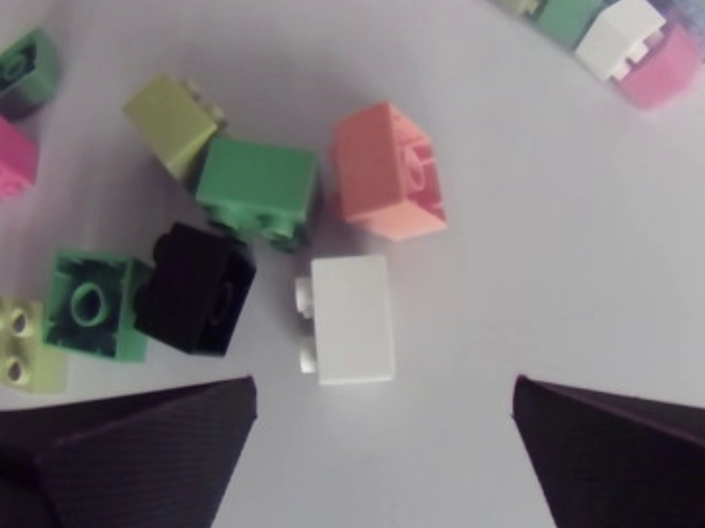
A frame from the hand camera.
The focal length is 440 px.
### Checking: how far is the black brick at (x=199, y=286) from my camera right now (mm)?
110 millimetres

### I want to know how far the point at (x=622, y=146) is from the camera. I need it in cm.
15.5 centimetres

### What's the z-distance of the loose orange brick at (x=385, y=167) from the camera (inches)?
4.5 inches

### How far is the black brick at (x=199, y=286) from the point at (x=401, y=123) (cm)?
7.1 centimetres

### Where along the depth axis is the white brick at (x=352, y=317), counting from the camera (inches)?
4.3 inches

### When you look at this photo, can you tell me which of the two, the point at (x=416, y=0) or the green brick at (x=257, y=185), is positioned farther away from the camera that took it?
the point at (x=416, y=0)

